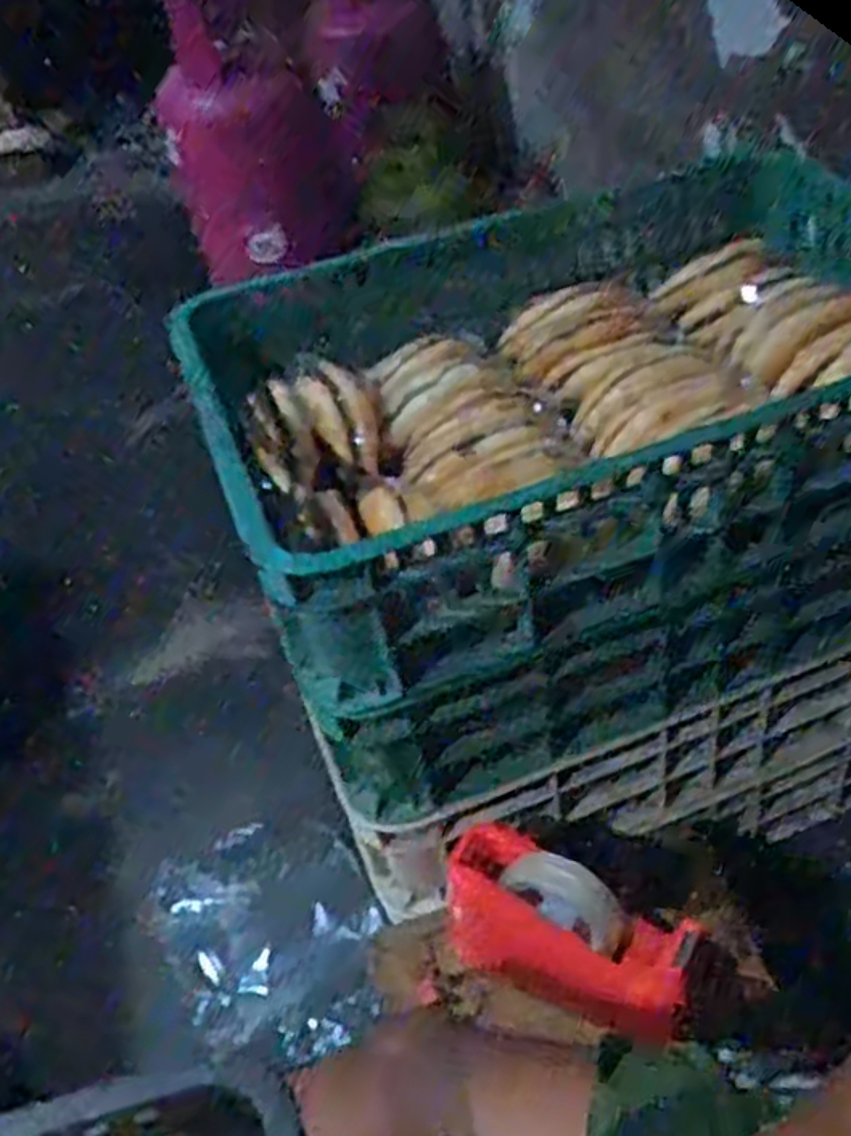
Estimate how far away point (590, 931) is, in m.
0.725
